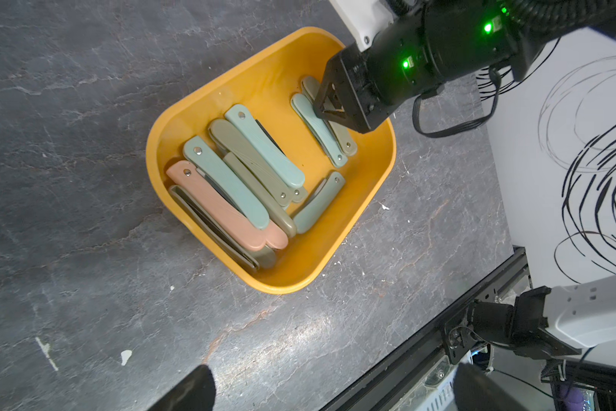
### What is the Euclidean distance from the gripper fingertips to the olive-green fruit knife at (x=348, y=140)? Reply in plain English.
The olive-green fruit knife at (x=348, y=140) is located 11.1 in from the end effector's fingertips.

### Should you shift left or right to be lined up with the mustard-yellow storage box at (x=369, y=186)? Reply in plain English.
To grasp the mustard-yellow storage box at (x=369, y=186), the jaws have to slide right.

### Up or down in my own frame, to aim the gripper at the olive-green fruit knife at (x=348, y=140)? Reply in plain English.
In the tool frame, pointing straight at the olive-green fruit knife at (x=348, y=140) requires the gripper to move up.

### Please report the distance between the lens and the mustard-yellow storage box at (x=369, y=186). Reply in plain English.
The range from the camera to the mustard-yellow storage box at (x=369, y=186) is 11.4 in.

